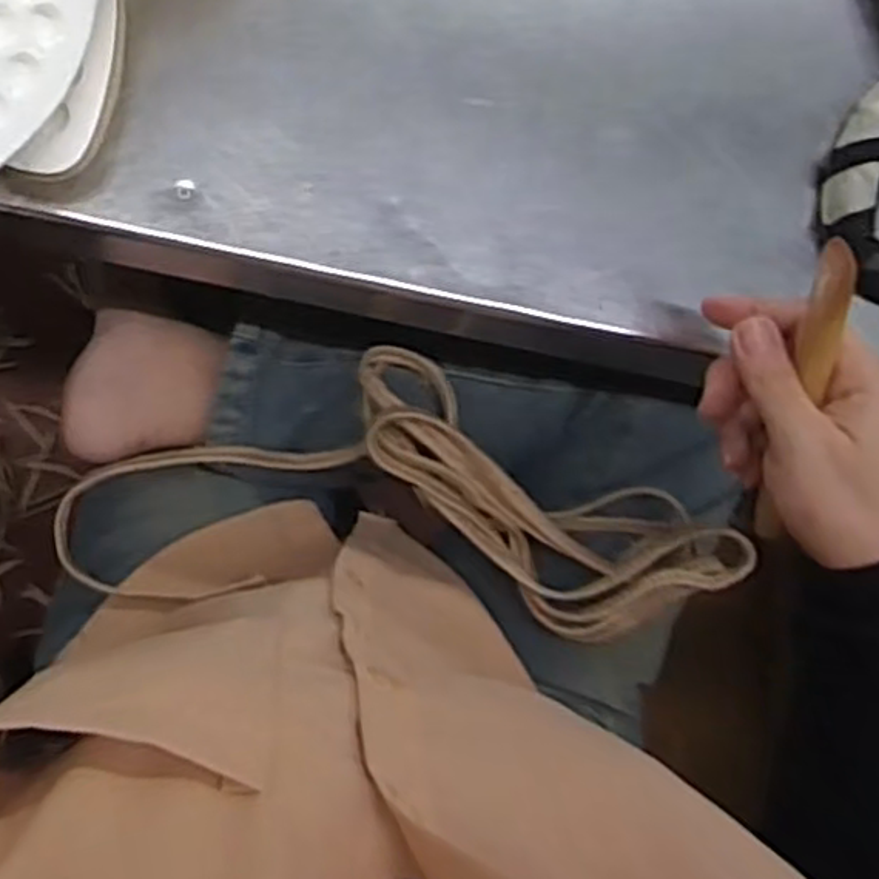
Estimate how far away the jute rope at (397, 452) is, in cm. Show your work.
Edges: (63, 494), (757, 558)
Physical size ≈ 41.1 cm
Apparent size = √((757 − 63)² + (558 − 494)²) = 697 px
Focal length ≈ 970 px
Depth = focal length × physical size ÷ apparent size = 970 × 41.1 ÷ 697 = 57.2 cm
